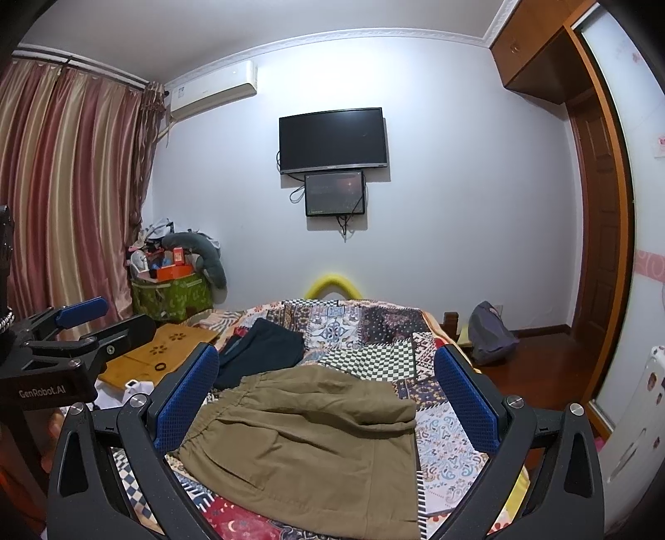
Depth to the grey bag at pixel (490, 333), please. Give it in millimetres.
Depth: 1362 millimetres.

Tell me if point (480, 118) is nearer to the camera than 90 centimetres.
No

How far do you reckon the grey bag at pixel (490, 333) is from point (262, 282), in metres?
Roughly 1.64 metres.

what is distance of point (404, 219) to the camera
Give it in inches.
Maybe 64 inches.

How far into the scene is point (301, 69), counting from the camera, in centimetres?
That's 150 centimetres.

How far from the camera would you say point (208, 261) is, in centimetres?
Close to 179 centimetres.

